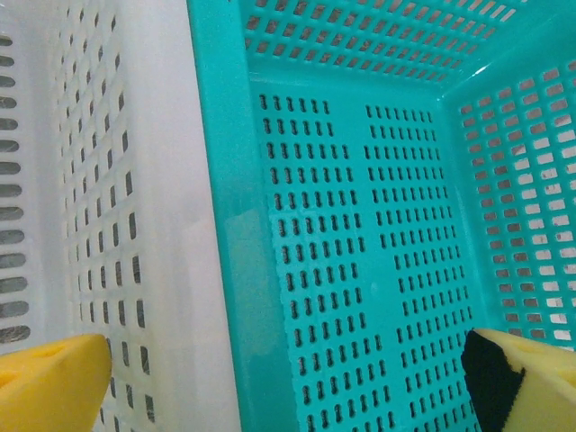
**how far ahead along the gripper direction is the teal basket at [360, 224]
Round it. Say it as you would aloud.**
thirteen centimetres

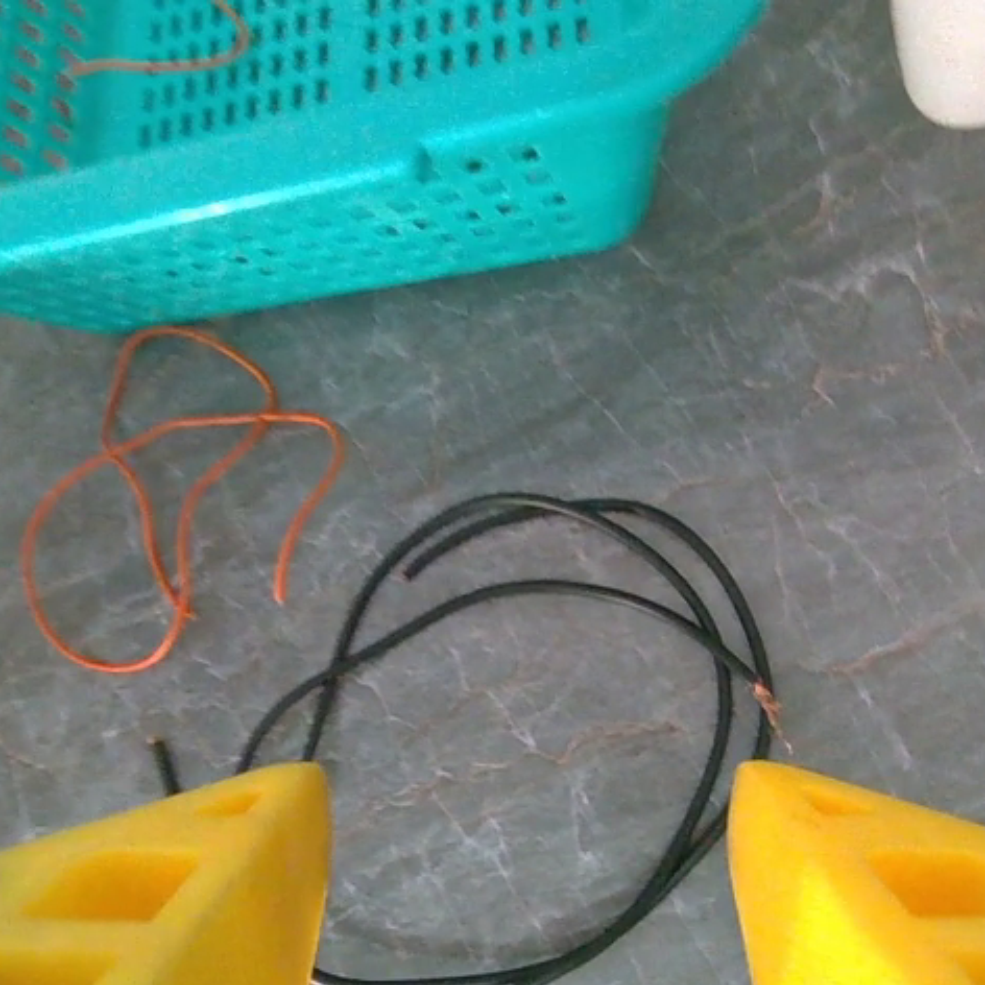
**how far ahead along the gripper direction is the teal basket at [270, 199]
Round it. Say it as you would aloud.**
eight centimetres

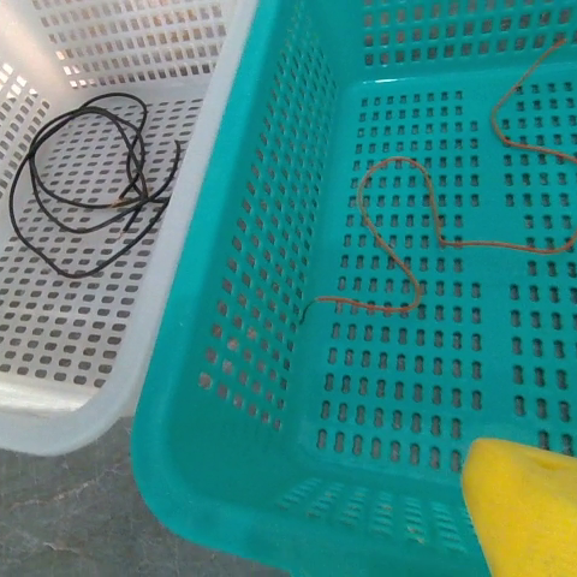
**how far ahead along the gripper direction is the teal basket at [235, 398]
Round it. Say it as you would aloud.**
nine centimetres

